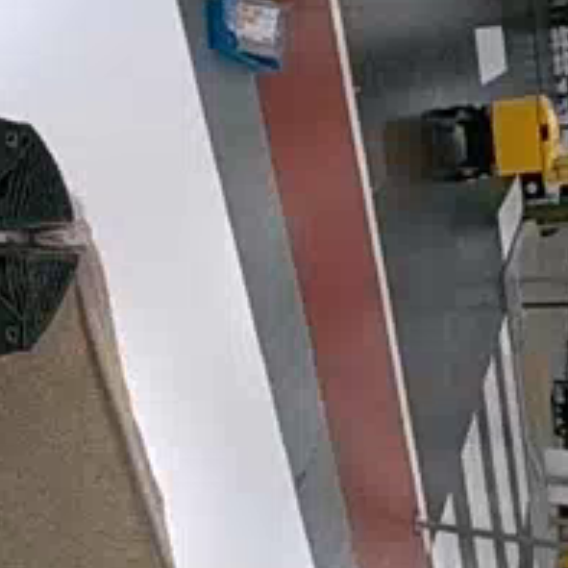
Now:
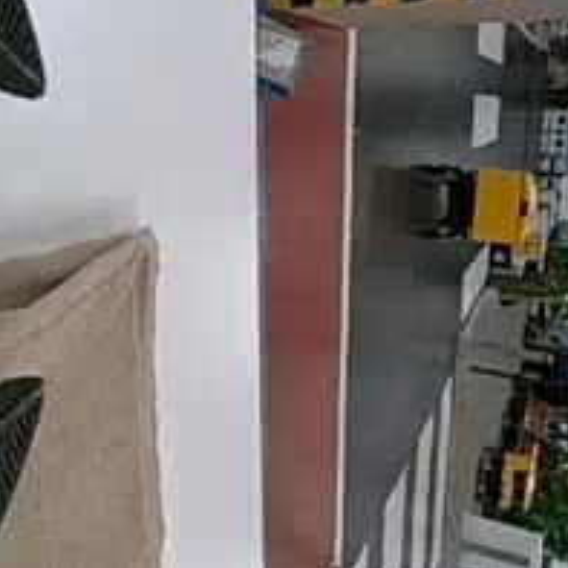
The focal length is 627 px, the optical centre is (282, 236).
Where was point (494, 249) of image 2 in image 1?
[525, 181]
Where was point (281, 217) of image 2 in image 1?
[296, 189]
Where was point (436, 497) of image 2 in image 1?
[513, 438]
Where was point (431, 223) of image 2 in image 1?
[452, 167]
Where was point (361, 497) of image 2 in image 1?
[435, 449]
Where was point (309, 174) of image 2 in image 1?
[317, 141]
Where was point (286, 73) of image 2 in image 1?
[271, 44]
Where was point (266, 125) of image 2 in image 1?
[262, 100]
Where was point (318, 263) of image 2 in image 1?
[344, 228]
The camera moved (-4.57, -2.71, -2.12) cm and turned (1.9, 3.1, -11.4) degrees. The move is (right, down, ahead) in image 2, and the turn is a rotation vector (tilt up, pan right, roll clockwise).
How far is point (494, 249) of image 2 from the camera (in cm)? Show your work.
Match in image 1: (525, 181)
Lens distortion: small
With the camera's turn undone = (525, 181) rotated by (-1.9, -3.1, 11.4) degrees = (491, 247)
Shift in x = 491 - 494 = -3 px, too small to triangulate
Estimated depth ≈ 850.2 cm
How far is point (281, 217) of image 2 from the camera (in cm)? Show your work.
Match in image 1: (296, 189)
Lens distortion: small
With the camera's turn undone = (296, 189) rotated by (-1.9, -3.1, 11.4) degrees = (269, 210)
Shift in x = 269 - 281 = -12 px
Pixels from centre = 269 - 282 = -13 px
Depth = (focal length * move right - pixels from centre * move ahead) / shift = (627 * (-4.57) - (-13) * (-2.12)) / (-12) = (-2865.39 - 27.56) / (-12) = -2892.95 / (-12) = 241.1 cm
